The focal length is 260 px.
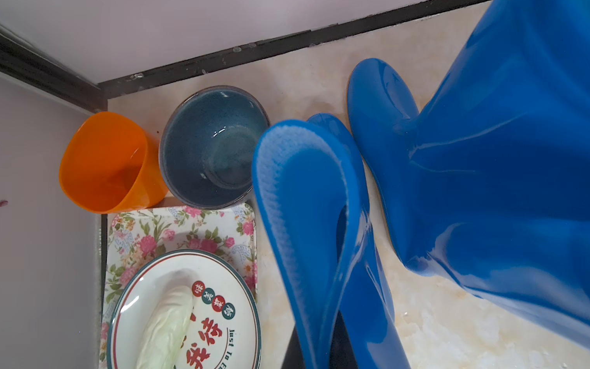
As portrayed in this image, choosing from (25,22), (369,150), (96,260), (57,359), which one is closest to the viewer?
(369,150)

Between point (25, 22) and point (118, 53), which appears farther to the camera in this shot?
point (118, 53)

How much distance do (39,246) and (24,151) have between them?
0.120m

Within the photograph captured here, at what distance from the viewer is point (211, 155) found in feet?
1.179

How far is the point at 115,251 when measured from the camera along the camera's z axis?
14.87 inches

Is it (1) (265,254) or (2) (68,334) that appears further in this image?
(2) (68,334)

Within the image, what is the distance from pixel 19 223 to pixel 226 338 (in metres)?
0.297

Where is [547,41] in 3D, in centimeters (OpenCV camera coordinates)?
(6.6, -3.5, 6.3)

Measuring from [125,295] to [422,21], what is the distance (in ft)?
1.688

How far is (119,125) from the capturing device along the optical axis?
0.345 meters

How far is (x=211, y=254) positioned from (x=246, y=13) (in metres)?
0.306

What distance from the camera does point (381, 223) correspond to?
1.041 feet

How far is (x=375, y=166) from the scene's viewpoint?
0.296 meters

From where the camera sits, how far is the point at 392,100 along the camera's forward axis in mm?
285

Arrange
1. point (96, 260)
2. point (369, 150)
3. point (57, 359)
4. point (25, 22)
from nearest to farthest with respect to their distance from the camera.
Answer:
point (369, 150) → point (25, 22) → point (57, 359) → point (96, 260)

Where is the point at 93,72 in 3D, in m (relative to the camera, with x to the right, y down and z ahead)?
(-0.316, -0.165, 0.434)

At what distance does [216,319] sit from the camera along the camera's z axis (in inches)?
13.23

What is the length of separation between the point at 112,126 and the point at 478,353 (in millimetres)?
501

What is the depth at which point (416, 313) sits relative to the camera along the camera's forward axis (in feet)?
0.971

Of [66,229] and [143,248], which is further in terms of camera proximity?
[66,229]

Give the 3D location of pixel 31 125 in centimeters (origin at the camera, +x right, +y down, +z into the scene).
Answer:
(-35.9, -7.6, 38.5)

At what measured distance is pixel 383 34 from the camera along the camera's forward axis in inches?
13.90

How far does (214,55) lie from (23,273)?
0.372 m
